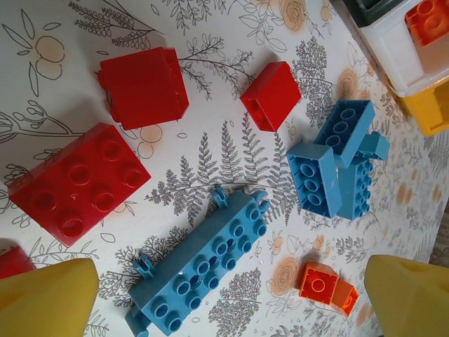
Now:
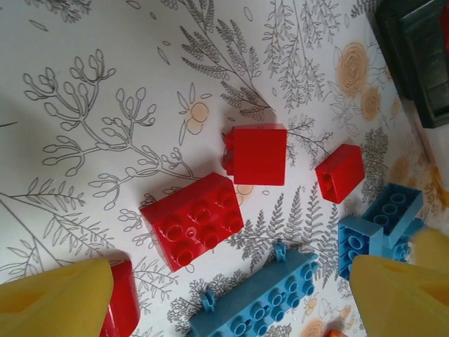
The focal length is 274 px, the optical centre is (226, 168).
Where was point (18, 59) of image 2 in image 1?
out of view
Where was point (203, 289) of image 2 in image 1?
[135, 256]
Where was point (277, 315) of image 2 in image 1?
[227, 263]
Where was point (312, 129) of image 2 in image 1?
[223, 51]
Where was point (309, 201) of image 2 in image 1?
[244, 136]
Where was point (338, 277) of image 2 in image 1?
[301, 210]
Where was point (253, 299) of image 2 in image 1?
[194, 254]
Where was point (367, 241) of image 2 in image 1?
[317, 165]
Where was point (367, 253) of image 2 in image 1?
[320, 178]
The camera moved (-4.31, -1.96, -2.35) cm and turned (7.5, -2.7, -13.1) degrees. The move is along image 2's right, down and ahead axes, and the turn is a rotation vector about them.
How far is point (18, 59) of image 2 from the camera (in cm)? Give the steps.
In image 1: out of view, so can't triangulate
Depth by eye: about 10.2 cm
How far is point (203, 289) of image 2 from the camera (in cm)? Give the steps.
In image 1: (135, 256)
Lens distortion: small
Corrected for the turn = (135, 256) rotated by (-7.5, 2.7, 13.1) degrees = (123, 273)
Shift in x = 123 - 203 = -80 px
Pixels from centre = 123 - 226 = -103 px
Depth = (focal length * move right - pixels from centre * move ahead) / shift = (274 * (-4.31) - (-103) * (-2.35)) / (-80) = (-1180.94 - 242.05) / (-80) = -1422.99 / (-80) = 17.8 cm
